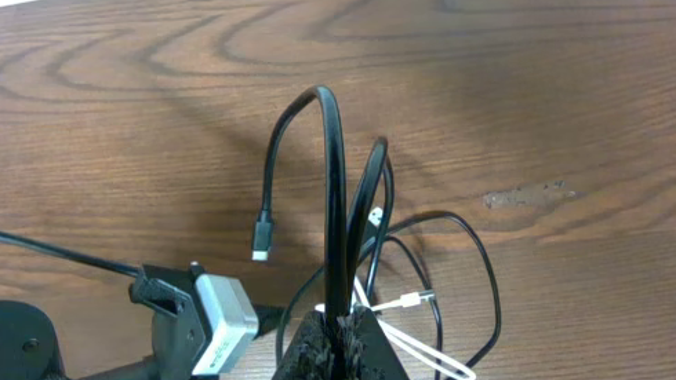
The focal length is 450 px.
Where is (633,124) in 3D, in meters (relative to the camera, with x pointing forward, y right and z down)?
(0.421, 0.276, -0.061)

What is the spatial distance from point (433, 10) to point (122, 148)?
363 mm

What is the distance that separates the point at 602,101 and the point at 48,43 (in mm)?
606

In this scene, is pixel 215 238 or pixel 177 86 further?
pixel 177 86

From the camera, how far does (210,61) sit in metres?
0.489

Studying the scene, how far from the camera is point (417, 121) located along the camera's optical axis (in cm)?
44.6

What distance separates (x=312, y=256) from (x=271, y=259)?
41 millimetres

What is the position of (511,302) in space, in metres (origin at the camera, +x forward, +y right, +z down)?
(0.400, 0.154, 0.101)

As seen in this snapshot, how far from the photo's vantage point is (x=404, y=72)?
0.459 meters

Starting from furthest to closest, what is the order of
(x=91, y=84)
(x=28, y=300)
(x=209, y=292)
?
(x=91, y=84), (x=28, y=300), (x=209, y=292)

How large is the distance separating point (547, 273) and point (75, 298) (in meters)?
0.460

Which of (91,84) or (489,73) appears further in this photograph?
(91,84)

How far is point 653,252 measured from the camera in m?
0.395

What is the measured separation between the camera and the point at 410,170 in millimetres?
437

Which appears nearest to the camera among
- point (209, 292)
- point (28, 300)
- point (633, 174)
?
point (209, 292)

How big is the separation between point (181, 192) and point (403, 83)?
25.4 centimetres

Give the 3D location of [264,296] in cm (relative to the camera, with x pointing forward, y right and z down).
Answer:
(42.7, -7.1, 10.3)

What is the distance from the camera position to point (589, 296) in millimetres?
394

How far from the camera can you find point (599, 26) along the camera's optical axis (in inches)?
17.53

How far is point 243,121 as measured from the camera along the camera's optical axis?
469mm

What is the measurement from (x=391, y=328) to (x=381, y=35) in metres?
0.296

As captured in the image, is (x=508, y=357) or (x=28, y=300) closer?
(x=508, y=357)

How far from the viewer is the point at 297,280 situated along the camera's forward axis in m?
0.427
